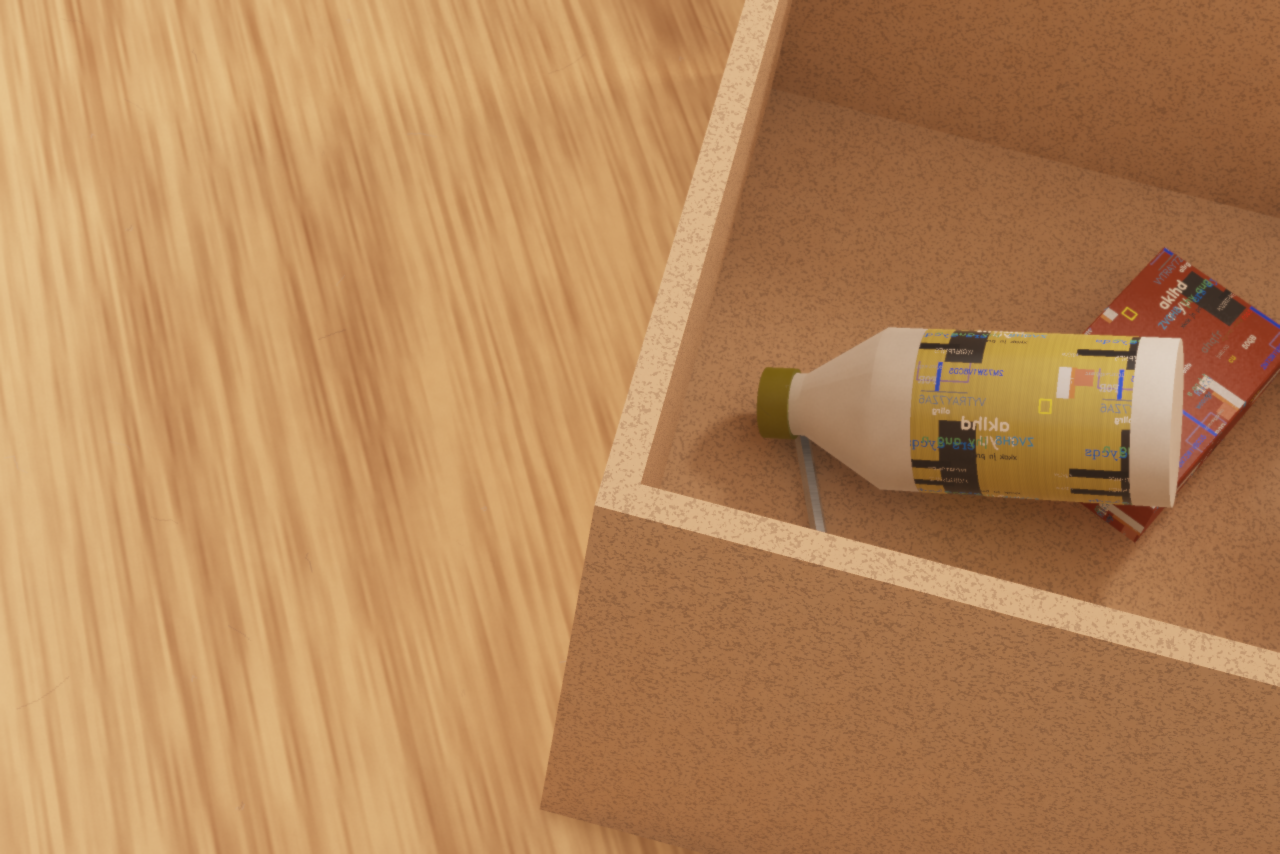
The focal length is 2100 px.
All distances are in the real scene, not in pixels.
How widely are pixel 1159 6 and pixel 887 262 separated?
16.2cm

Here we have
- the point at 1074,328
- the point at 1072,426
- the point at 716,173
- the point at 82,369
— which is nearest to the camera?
the point at 716,173

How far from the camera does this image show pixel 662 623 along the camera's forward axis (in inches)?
25.85

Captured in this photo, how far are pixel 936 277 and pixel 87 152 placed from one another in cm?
38.8

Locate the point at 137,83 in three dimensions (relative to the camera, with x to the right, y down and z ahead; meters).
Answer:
(-0.232, -0.159, 0.969)

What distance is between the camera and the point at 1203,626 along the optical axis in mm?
867

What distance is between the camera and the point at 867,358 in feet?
2.774

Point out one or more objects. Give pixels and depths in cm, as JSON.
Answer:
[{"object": "bottle", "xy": [993, 413], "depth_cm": 82.0}]

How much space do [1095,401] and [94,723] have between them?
40.1 cm

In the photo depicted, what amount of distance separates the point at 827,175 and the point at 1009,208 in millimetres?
87

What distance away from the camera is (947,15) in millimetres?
945

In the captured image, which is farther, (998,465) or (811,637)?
(998,465)

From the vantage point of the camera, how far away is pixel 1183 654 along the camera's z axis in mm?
605

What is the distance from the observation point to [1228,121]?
3.138 ft

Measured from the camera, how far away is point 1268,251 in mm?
986

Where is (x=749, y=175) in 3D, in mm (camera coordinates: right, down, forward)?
(51, -117, 976)

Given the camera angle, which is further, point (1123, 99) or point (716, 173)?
point (1123, 99)

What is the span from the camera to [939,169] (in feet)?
3.251
